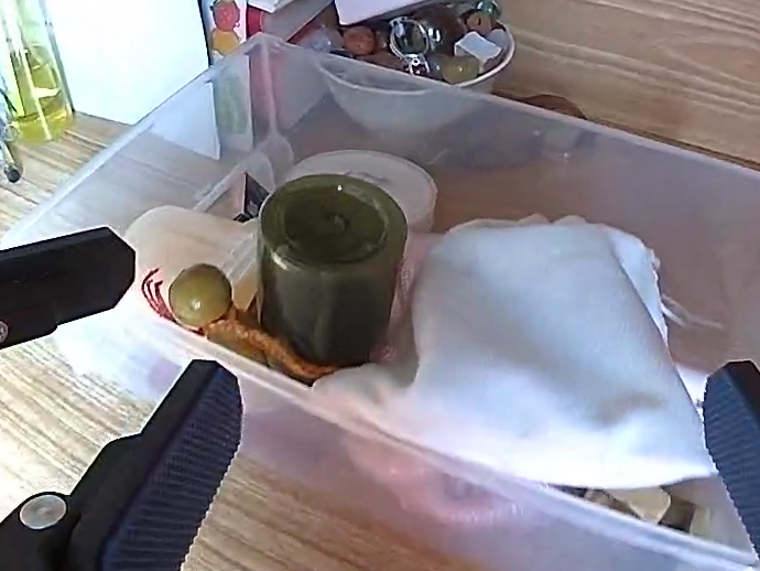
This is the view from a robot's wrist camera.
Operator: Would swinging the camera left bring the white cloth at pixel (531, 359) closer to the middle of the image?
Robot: no
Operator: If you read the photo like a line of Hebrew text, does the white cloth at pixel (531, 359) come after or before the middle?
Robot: before
